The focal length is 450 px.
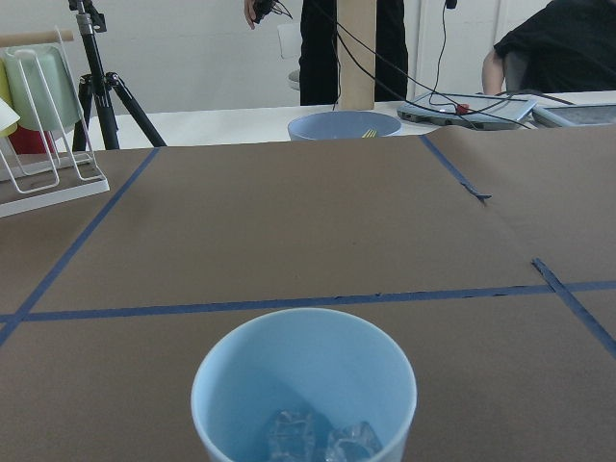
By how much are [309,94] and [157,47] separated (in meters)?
1.117

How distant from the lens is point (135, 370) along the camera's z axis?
279mm

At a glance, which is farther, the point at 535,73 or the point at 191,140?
the point at 535,73

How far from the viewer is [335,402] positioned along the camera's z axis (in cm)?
20.6

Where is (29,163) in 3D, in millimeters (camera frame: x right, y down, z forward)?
(-390, -99, 624)

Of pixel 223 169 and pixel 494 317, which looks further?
pixel 223 169

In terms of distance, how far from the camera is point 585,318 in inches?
11.97

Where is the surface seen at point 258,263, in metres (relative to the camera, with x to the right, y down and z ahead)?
(-0.043, 0.025, 0.382)

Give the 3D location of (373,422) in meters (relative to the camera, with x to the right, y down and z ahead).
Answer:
(0.029, 0.083, 0.196)

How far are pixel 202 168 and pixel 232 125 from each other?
23.61 inches

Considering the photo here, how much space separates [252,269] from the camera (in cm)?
37.3

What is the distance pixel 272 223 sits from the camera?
0.443m

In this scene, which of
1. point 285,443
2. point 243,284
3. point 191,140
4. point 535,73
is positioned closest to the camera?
point 285,443

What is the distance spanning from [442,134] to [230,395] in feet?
1.859

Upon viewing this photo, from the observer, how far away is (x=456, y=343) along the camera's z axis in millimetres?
288

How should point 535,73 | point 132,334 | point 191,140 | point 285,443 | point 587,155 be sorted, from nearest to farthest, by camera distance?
point 285,443
point 132,334
point 587,155
point 191,140
point 535,73

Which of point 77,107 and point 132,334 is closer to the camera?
point 132,334

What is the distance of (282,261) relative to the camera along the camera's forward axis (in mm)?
382

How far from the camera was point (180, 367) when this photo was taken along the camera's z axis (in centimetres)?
27.9

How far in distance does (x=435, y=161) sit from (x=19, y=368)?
1.609ft

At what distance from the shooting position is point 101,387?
26.7 cm

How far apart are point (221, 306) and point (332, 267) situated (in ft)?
0.318

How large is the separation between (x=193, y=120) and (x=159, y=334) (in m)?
1.007
